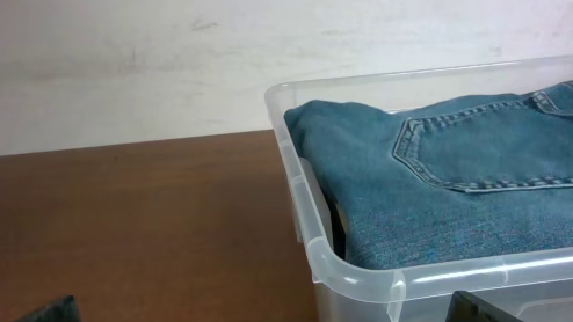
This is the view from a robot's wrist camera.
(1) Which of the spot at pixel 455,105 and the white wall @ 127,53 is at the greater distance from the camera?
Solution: That would be the white wall @ 127,53.
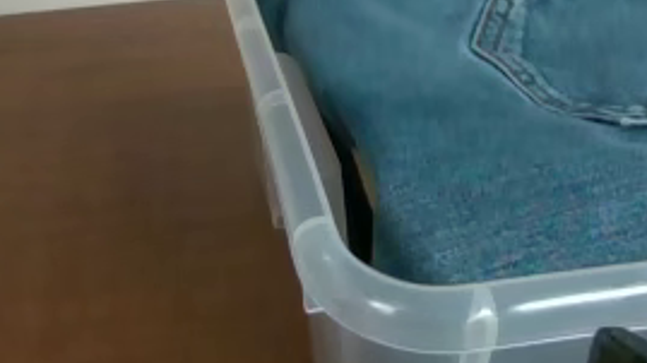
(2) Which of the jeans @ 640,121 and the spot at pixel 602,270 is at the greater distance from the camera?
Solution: That would be the jeans @ 640,121.
